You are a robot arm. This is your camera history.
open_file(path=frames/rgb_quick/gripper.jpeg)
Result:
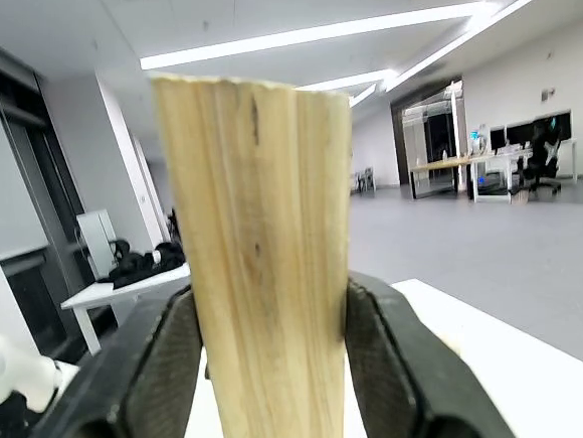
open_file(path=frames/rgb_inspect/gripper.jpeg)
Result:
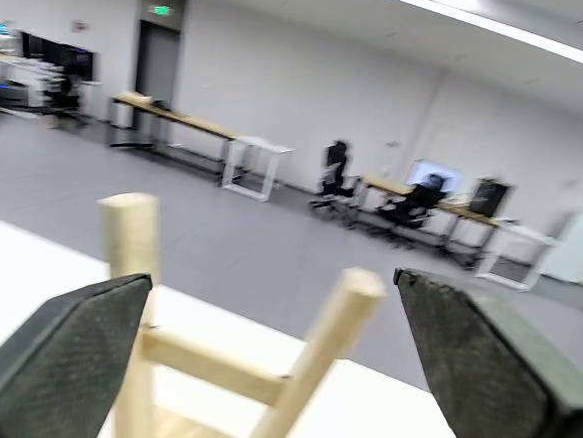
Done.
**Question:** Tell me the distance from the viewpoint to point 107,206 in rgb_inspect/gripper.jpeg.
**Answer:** 132 mm

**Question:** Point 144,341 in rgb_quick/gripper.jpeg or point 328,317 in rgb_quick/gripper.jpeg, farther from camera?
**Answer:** point 328,317 in rgb_quick/gripper.jpeg

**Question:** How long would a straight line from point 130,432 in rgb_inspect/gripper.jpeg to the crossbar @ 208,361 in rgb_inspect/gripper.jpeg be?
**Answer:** 77 mm

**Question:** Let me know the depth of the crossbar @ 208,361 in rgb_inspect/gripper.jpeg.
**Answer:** 178 mm

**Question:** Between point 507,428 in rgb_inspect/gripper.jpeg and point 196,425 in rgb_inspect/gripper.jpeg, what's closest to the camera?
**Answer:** point 507,428 in rgb_inspect/gripper.jpeg

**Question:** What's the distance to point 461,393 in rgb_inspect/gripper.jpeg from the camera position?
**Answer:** 63 mm

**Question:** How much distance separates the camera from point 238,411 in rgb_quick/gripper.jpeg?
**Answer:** 89 mm

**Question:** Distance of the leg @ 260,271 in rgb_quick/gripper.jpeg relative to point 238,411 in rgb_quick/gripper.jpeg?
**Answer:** 48 mm

